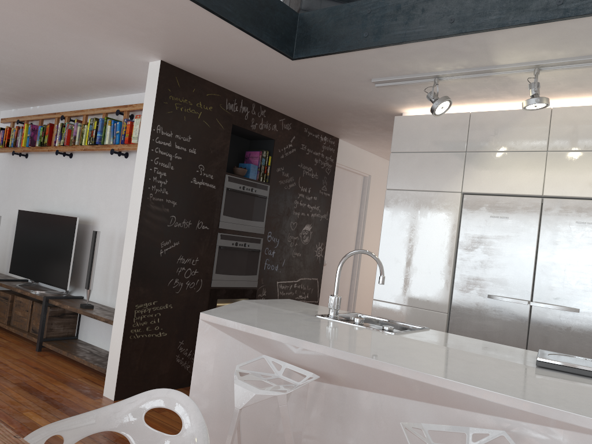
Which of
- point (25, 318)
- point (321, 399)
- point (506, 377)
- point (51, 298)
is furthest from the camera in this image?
point (25, 318)

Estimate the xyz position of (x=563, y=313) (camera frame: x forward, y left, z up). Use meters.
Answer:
(3.37, -1.76, -0.60)

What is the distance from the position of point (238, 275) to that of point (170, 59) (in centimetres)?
192

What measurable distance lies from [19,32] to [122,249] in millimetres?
1988

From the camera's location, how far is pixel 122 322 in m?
3.73

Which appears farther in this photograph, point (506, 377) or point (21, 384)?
point (21, 384)

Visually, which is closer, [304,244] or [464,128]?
[464,128]

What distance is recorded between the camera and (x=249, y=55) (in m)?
3.45

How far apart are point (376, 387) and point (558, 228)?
2.07m

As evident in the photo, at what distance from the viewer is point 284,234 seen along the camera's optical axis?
5.09 m

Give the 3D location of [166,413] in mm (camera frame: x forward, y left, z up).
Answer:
(3584, 903, -1336)

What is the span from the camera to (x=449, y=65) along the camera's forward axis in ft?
10.4

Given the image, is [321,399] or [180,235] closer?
[321,399]

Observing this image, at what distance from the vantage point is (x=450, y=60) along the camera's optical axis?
311 centimetres

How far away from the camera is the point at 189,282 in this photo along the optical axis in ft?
13.7

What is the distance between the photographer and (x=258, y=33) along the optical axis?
3.11m

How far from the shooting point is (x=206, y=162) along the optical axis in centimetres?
421

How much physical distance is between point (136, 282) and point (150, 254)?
9.0 inches

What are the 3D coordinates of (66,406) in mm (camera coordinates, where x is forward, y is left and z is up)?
(3467, 1550, -1249)

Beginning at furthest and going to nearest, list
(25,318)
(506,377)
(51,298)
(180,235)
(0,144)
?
(0,144), (25,318), (51,298), (180,235), (506,377)

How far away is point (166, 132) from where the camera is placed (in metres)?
3.87

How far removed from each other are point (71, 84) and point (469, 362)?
434cm

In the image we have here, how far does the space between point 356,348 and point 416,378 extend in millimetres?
328
